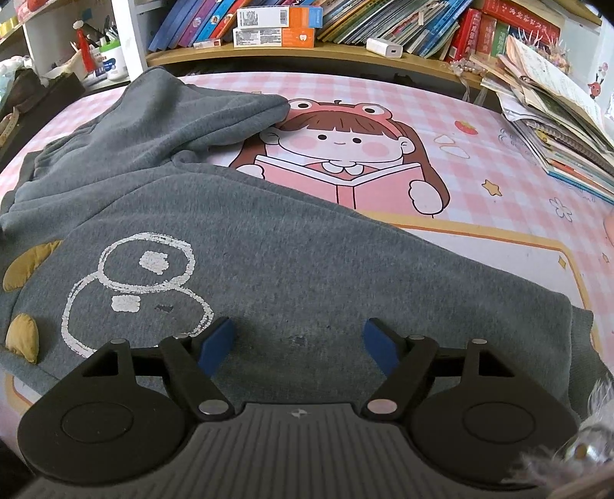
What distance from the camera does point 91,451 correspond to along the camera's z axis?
0.034m

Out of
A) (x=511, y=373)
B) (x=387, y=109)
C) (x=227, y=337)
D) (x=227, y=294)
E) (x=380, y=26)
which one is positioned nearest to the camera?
(x=511, y=373)

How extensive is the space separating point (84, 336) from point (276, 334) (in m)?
0.117

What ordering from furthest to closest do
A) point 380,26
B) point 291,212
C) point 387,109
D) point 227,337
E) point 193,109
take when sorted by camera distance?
1. point 380,26
2. point 387,109
3. point 193,109
4. point 291,212
5. point 227,337

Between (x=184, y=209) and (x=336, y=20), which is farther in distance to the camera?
(x=336, y=20)

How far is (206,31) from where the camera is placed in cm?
42.7

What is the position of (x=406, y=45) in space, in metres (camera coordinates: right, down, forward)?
(0.218, -0.414, 0.422)

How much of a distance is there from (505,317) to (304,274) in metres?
0.126

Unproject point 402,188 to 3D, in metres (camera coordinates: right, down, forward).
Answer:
(0.096, -0.061, 0.242)

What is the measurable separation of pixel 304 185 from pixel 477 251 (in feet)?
0.520

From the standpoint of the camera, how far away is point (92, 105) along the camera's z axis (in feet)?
1.341

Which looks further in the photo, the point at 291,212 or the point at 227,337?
the point at 291,212

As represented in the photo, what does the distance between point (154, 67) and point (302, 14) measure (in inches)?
10.30

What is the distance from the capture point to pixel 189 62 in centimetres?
47.3

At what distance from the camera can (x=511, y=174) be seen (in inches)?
10.69

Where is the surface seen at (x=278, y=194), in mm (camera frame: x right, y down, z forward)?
(-12, -40, 187)

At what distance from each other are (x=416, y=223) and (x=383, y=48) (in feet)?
1.221

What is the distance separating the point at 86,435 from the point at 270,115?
0.298 m

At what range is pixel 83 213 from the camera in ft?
0.670

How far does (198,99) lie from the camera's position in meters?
0.286

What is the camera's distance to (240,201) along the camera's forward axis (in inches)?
7.31

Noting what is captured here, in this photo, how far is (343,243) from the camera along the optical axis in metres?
0.167

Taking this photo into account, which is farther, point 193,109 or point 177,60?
point 177,60
